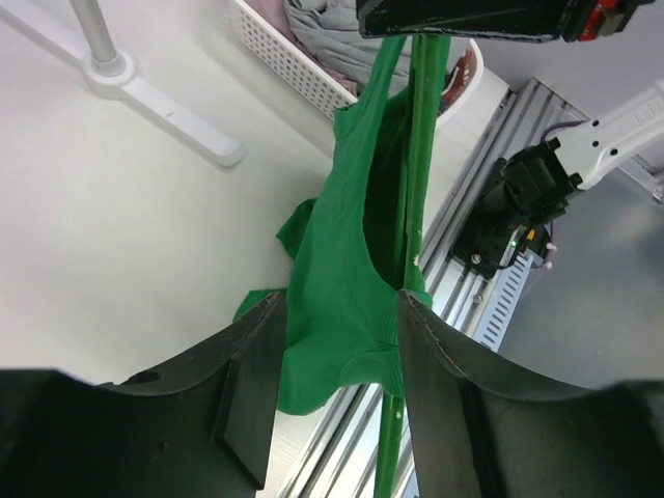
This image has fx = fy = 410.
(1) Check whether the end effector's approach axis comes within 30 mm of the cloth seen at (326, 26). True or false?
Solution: False.
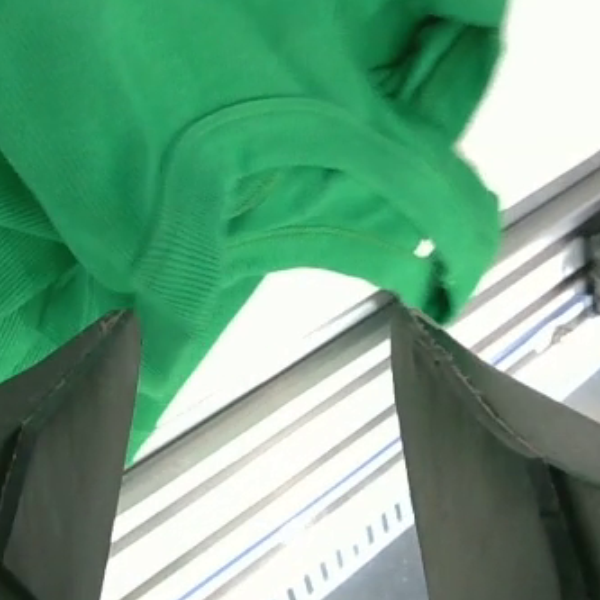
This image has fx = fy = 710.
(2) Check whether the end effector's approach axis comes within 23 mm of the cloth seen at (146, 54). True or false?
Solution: False.
